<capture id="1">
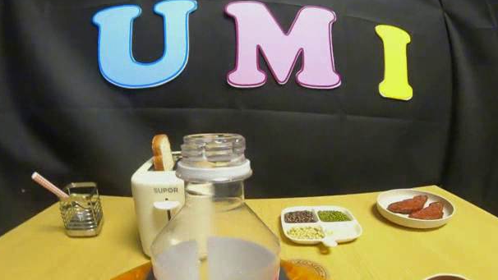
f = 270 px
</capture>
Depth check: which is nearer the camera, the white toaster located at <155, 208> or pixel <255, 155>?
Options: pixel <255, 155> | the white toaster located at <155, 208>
the white toaster located at <155, 208>
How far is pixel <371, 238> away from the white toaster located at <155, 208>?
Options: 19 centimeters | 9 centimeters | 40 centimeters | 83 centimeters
40 centimeters
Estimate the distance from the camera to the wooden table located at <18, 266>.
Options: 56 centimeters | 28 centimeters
28 centimeters
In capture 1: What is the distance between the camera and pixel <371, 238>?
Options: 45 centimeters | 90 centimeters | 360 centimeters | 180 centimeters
45 centimeters
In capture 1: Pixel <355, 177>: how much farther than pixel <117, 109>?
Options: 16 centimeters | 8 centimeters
16 centimeters
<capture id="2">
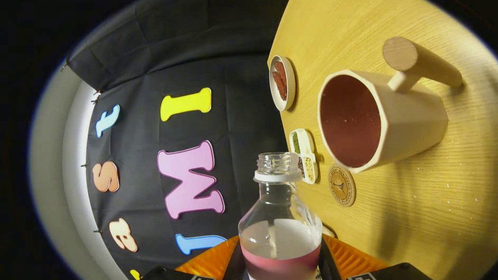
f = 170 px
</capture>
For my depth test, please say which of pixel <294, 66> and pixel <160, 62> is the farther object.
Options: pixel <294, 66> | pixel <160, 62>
pixel <160, 62>
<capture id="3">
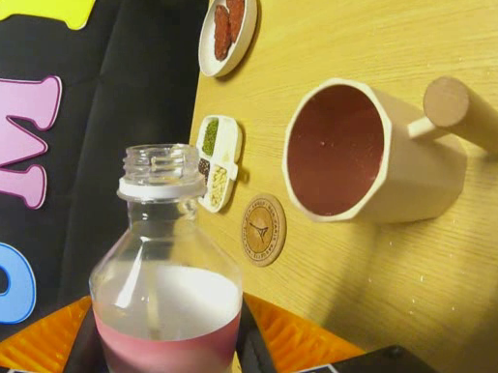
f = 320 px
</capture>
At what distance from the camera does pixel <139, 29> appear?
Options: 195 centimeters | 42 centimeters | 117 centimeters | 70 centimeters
70 centimeters
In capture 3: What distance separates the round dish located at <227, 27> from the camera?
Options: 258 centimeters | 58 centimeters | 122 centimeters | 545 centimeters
58 centimeters
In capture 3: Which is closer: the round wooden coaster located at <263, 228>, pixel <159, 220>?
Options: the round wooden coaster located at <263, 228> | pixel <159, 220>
pixel <159, 220>
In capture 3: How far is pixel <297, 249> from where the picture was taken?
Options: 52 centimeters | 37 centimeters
37 centimeters
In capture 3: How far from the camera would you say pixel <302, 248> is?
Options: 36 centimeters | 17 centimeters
36 centimeters
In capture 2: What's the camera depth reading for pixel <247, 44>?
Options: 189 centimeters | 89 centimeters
89 centimeters
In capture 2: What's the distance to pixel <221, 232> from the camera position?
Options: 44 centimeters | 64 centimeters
64 centimeters
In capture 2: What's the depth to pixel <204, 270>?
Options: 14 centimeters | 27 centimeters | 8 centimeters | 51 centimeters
8 centimeters
